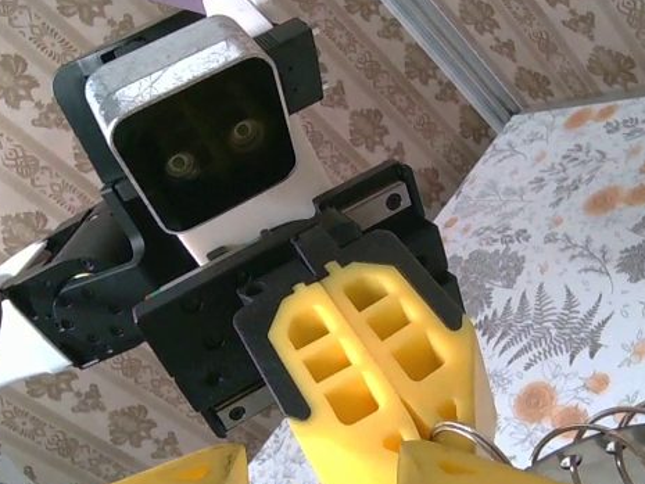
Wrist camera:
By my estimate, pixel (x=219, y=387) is 7 in from the camera.
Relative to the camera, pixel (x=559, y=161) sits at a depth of 27 in.
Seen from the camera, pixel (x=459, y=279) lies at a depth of 27 in.
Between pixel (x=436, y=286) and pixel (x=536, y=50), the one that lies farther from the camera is pixel (x=536, y=50).
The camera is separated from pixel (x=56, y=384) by 29 in.
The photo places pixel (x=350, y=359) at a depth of 5 in.
